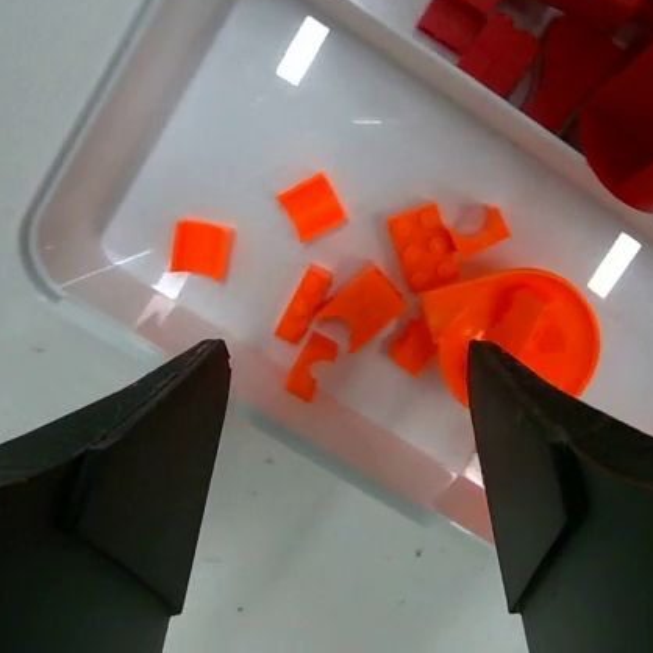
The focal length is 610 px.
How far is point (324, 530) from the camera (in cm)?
21.4
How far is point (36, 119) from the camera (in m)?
0.19
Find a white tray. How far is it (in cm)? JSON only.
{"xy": [274, 66], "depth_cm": 18.0}
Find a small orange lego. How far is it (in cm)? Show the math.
Location: (200, 250)
Edge pixels: (173, 243), (228, 255)
Apparent size = √((228 − 173)² + (255 − 243)²) = 56 px
Actual size ≈ 1.7 cm
Depth = focal length × actual size / apparent size = 610 × 1.7 / 56 = 18.5 cm
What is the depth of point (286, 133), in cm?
18.3
